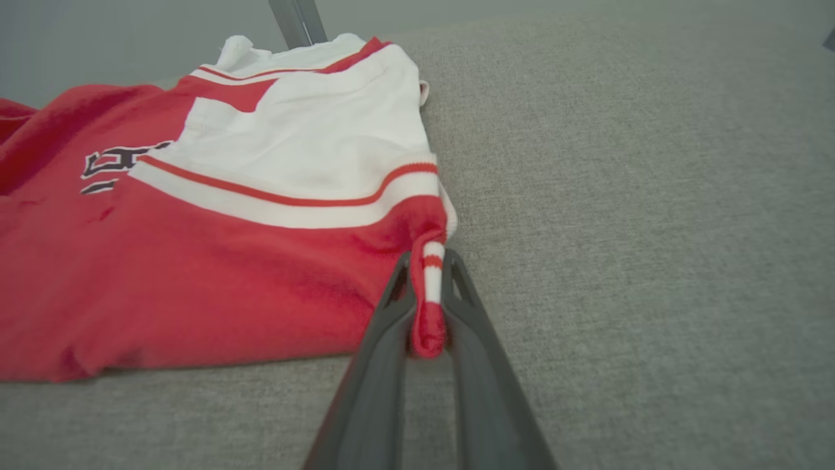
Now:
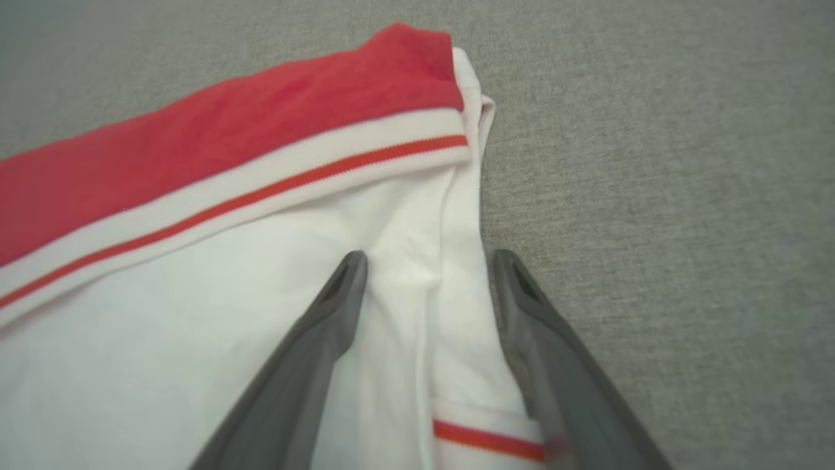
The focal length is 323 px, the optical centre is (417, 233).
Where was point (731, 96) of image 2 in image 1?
[637, 268]
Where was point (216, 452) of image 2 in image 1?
on the gripper
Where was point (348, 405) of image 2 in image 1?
out of view
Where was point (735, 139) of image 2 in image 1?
[641, 317]
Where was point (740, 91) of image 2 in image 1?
[646, 261]
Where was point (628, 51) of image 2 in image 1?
[542, 215]
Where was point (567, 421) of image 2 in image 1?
on the gripper
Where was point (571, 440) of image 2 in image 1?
on the gripper
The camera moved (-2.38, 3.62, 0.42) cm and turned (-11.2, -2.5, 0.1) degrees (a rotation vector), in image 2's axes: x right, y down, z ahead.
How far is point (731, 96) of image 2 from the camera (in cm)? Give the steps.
In image 1: (637, 268)
Lens distortion: too large to triangulate
Depth by eye: about 10.3 cm
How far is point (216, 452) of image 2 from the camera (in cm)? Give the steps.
In image 1: it moves with the camera, so can't triangulate
Depth by eye: about 5.2 cm
